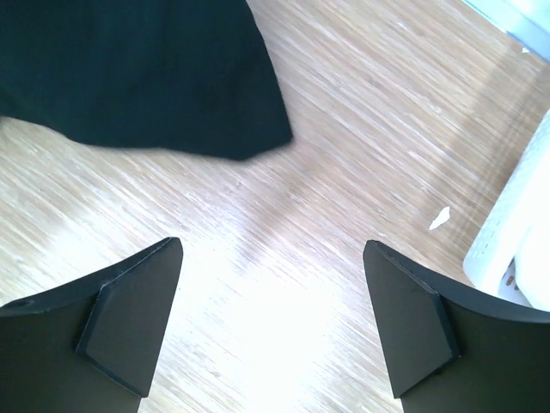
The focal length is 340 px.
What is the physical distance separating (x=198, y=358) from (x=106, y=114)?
0.262 meters

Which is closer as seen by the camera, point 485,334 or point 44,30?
point 485,334

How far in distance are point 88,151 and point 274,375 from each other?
29.7cm

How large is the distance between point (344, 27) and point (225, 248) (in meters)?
0.253

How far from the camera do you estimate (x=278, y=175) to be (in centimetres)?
34.0

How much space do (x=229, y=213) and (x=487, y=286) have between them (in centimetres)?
22.8

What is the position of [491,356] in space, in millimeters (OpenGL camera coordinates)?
(40, -28, -62)

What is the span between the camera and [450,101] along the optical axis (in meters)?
0.338

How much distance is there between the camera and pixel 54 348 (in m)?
0.066

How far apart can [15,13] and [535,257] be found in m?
0.552

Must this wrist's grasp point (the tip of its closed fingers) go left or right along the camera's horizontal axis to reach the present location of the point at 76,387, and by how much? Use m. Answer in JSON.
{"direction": "left", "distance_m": 0.042}

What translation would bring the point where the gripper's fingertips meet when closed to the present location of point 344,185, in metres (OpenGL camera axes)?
(0.071, 0.039, -0.190)

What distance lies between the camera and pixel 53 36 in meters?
0.332

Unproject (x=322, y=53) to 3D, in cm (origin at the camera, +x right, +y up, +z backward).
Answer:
(4.7, 15.4, -33.9)

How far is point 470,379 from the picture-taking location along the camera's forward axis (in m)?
0.069

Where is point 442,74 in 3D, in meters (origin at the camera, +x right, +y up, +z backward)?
(0.168, 0.133, -0.338)

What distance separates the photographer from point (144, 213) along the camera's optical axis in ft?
1.117

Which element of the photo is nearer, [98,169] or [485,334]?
[485,334]

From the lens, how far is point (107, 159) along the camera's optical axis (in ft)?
1.117

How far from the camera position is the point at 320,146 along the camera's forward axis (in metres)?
0.339

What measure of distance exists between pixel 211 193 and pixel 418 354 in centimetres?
27.3

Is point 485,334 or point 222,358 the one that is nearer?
point 485,334

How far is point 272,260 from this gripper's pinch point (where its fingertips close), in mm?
194

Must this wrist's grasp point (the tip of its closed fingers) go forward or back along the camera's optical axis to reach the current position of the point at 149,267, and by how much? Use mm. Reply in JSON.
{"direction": "back", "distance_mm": 36}

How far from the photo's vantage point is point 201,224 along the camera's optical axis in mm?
340
